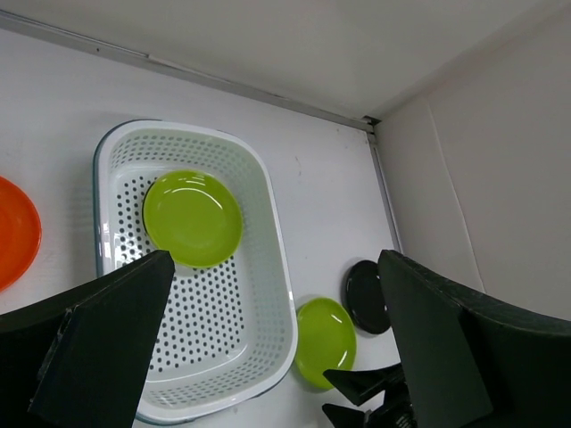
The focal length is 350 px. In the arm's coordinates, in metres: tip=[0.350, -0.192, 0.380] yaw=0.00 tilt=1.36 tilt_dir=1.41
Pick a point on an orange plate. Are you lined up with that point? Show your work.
Orange plate: at (20, 227)
Spot straight below the gripper: (100, 332)
Error right in the picture ≈ -0.107 m
Error up in the picture ≈ 0.106 m
Picture right, in the arm's axes = (cos(yaw), sin(yaw)) = (cos(0.00), sin(0.00)) = (1.000, 0.000)
Picture up, in the arm's axes = (-sin(yaw), cos(yaw)) = (0.000, 1.000)
Move = error right × picture right + error up × picture up = -0.107 × (1.000, 0.000) + 0.106 × (0.000, 1.000) = (-0.107, 0.106) m
Target = tip + move = (0.350, -0.192) + (-0.107, 0.106) = (0.243, -0.086) m
Length of the move = √((-0.107)² + 0.106²) = 0.151 m
Lined up (within 0.02 m)? 0.151 ≥ 0.02, so no
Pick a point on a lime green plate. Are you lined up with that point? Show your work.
Lime green plate: at (191, 213)
Spot straight below the gripper: (100, 332)
Error right in the picture ≈ 0.083 m
Error up in the picture ≈ 0.170 m
Picture right, in the arm's axes = (cos(yaw), sin(yaw)) = (cos(0.00), sin(0.00)) = (1.000, 0.000)
Picture up, in the arm's axes = (-sin(yaw), cos(yaw)) = (0.000, 1.000)
Move = error right × picture right + error up × picture up = 0.083 × (1.000, 0.000) + 0.170 × (0.000, 1.000) = (0.083, 0.170) m
Target = tip + move = (0.350, -0.192) + (0.083, 0.170) = (0.433, -0.022) m
Length of the move = √(0.083² + 0.170²) = 0.189 m
Lined up (within 0.02 m)? 0.189 ≥ 0.02, so no
